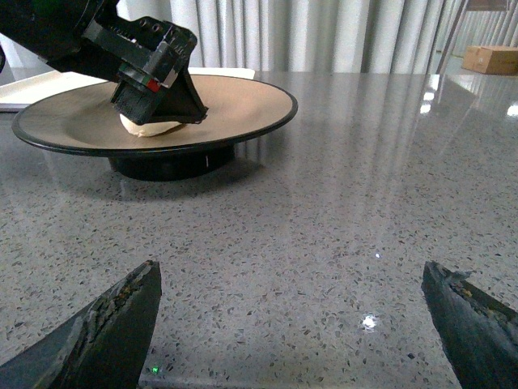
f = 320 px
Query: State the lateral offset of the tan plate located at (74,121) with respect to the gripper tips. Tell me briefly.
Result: 168 mm left or so.
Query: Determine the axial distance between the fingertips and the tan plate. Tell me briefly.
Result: 196 mm forward.
